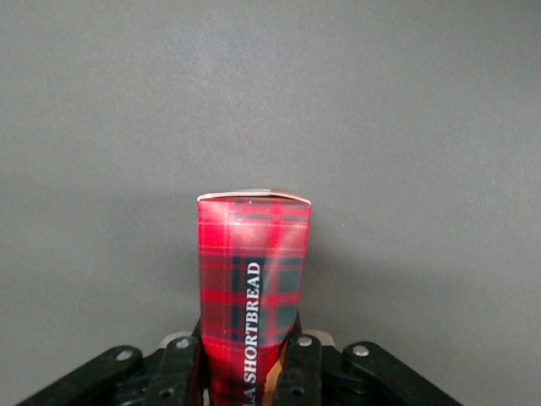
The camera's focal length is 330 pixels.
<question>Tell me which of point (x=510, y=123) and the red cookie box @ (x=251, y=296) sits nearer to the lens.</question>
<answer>Going with the red cookie box @ (x=251, y=296).</answer>
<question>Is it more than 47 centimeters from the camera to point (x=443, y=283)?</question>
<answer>Nope.</answer>
